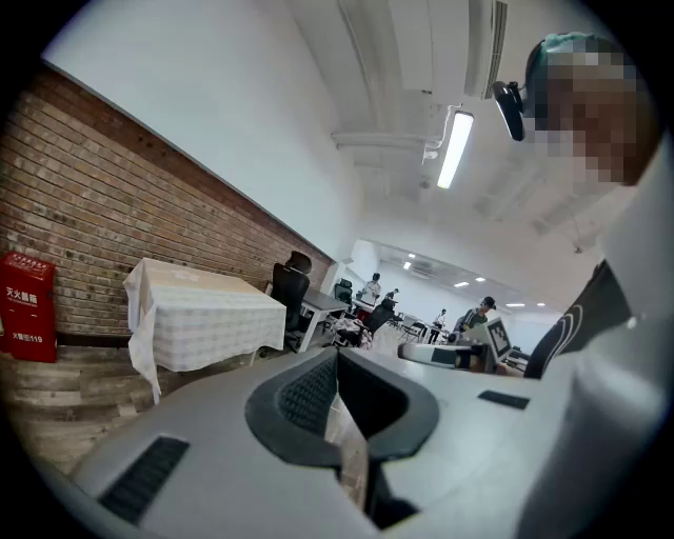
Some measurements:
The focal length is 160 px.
In camera coordinates, the spot at pixel 404,201 has a depth of 3.25 m.
The nearer to the camera, of the spot at pixel 292,245 and the spot at pixel 226,241, is the spot at pixel 226,241.
From the viewpoint of this photo, the spot at pixel 318,308 is 1.62 m away.
The spot at pixel 329,342 lies at roughly 2.69 m from the camera.
The estimated depth of the spot at pixel 289,195 from the camera is 1.59 m.
